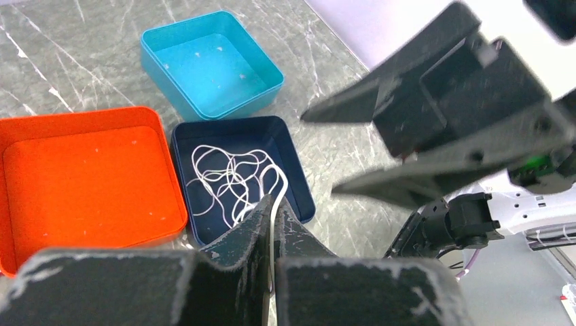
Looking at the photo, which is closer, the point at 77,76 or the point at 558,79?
the point at 77,76

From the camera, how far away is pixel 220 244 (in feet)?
0.28

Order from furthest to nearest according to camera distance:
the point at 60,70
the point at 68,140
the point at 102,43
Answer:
the point at 102,43
the point at 60,70
the point at 68,140

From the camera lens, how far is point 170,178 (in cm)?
43.4

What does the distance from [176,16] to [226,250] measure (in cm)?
61.3

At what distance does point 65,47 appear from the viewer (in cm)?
45.3

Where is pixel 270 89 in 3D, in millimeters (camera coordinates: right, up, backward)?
(-29, 131, -512)

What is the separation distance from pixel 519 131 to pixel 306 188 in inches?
13.01

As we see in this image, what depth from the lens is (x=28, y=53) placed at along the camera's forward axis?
42.8 centimetres

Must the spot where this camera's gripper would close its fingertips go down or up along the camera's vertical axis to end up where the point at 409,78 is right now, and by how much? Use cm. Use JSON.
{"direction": "up", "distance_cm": 7.5}

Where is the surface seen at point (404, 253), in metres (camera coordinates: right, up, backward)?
(0.221, -0.167, -0.550)

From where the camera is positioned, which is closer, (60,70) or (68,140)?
(68,140)

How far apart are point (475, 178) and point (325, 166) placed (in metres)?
0.40

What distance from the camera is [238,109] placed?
0.48 meters

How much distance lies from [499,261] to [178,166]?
0.71 meters

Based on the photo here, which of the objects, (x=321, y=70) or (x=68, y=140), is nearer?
(x=68, y=140)

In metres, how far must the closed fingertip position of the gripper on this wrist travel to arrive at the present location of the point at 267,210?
0.03

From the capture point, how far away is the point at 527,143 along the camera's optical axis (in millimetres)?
150

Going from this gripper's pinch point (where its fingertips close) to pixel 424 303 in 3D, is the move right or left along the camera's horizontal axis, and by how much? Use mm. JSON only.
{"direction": "right", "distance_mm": 21}

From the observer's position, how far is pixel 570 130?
14.2 cm

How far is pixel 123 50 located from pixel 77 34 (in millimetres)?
68

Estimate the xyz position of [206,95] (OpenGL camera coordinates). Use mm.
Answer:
(-143, 123, -520)

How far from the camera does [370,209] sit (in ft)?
1.86

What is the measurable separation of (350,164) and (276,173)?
17.2 centimetres

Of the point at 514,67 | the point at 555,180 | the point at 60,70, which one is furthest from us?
the point at 60,70

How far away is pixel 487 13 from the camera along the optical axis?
1.891 ft

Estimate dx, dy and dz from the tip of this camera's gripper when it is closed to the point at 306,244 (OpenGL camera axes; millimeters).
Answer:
(11, -5, 66)
